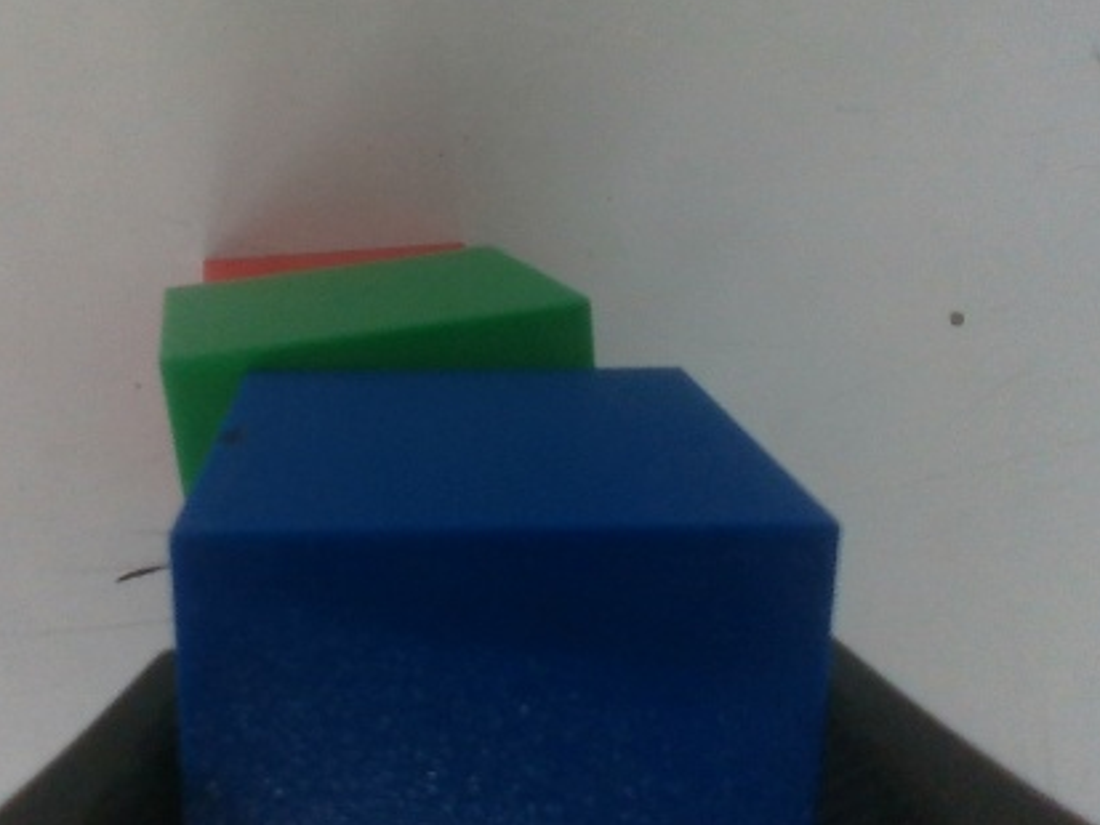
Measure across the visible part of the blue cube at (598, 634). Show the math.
True size ≈ 5.6 cm
Edge pixels: (177, 634), (829, 634)
Apparent size = 829 - 177 = 652 px
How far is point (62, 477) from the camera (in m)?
0.226
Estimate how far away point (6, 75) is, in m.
0.207
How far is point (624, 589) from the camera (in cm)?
9.5
